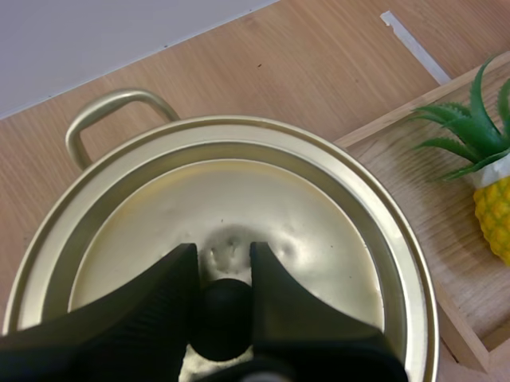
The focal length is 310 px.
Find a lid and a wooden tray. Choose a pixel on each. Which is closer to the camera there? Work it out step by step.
Lid: pixel (220, 183), depth ≈ 14.9 cm
Wooden tray: pixel (472, 280), depth ≈ 20.1 cm
Comparison: 14.9 < 20.1
Closer to the camera: lid
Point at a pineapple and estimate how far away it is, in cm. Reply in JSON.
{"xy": [482, 145], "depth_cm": 18.1}
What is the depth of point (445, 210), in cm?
21.5
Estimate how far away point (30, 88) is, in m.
0.24
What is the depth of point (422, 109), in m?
0.19
